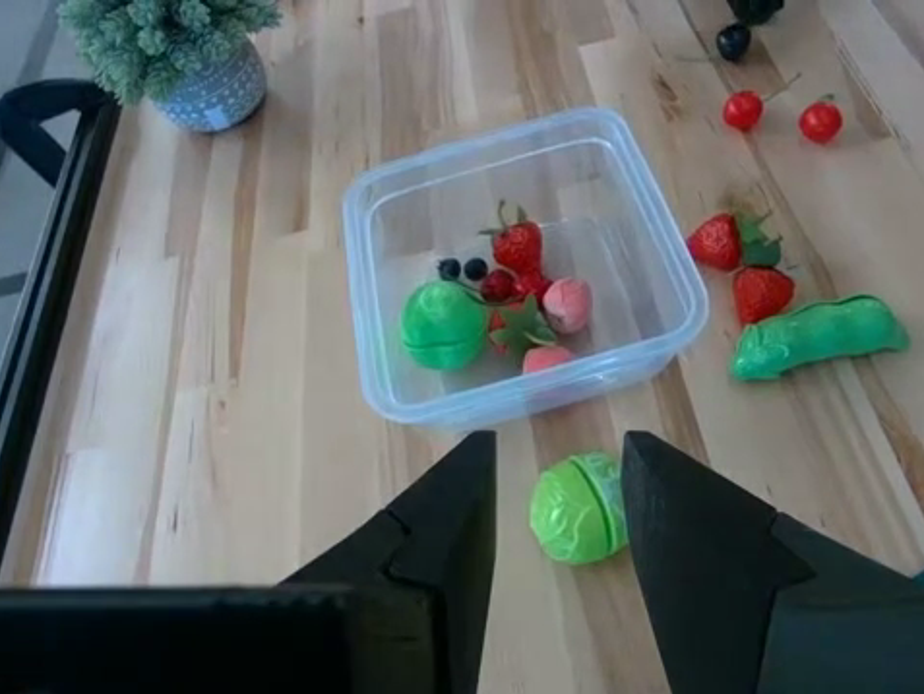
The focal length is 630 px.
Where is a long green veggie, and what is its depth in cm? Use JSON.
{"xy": [816, 334], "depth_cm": 32.4}
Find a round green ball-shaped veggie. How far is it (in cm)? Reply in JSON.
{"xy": [572, 506], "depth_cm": 29.0}
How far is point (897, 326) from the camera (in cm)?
33.0
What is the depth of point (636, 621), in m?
0.297
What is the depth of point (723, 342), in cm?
35.7
